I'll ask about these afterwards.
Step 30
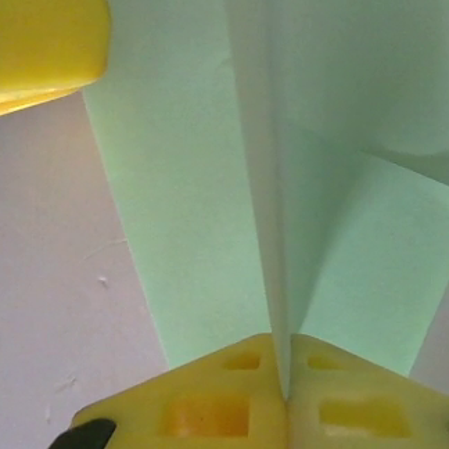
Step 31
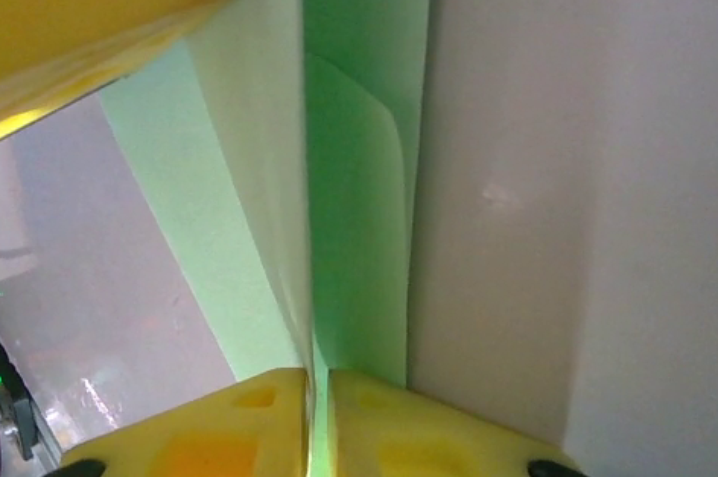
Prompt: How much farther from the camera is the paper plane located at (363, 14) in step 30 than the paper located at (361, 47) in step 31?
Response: 1.4 inches

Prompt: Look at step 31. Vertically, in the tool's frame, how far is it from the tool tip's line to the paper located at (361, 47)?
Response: up 2.2 inches

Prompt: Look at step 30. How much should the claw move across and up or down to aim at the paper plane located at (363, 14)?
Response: right 0.6 inches and up 2.0 inches

